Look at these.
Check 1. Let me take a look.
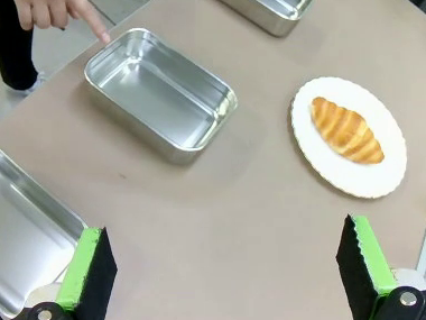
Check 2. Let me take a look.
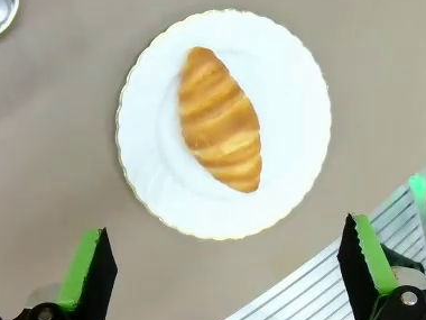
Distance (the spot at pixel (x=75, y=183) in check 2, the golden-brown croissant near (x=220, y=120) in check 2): 145 mm
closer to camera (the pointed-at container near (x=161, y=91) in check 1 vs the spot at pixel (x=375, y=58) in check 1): the pointed-at container near (x=161, y=91) in check 1
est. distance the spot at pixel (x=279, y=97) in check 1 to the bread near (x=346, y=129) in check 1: 118 mm
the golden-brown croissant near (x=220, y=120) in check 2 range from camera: 359 mm
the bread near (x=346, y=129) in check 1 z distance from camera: 603 mm
